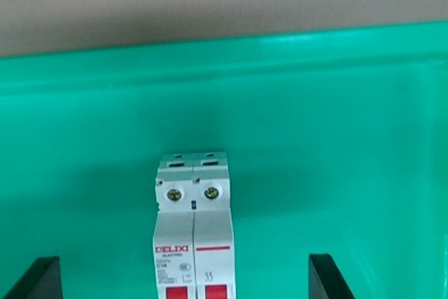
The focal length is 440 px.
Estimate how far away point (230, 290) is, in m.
0.19
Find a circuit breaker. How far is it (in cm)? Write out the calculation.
Pixel: (194, 241)
Edge pixels: (152, 244), (232, 240)
Size in pixels = √((232 − 152)² + (244 − 240)²) = 80 px
Real size ≈ 3.4 cm
Depth = focal length × real size ÷ size in pixels = 440 × 3.4 ÷ 80 = 18.7 cm
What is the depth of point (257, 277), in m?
0.27
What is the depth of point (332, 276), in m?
0.13
